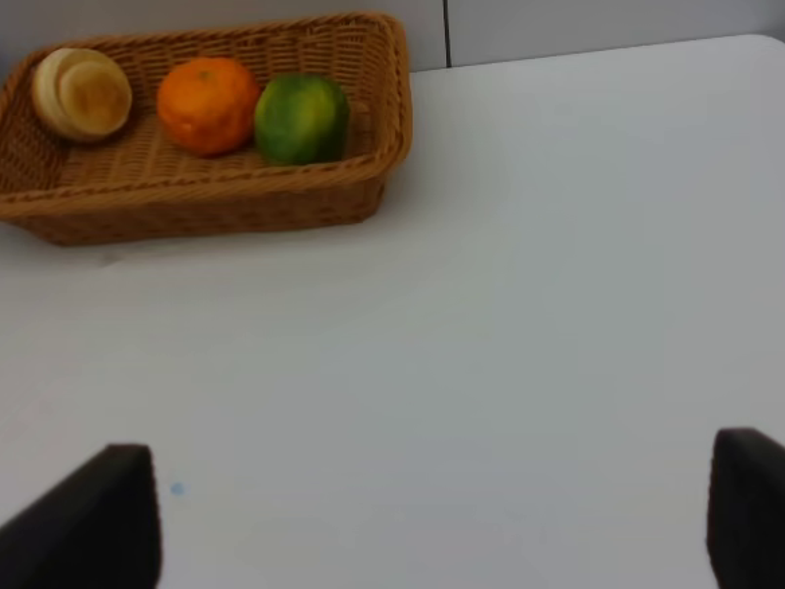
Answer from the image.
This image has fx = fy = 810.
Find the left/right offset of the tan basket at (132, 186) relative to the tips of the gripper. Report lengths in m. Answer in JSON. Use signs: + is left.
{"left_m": 0.172}
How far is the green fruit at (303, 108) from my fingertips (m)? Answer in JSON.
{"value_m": 0.448}
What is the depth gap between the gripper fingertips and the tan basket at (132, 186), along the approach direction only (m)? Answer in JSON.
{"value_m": 0.387}
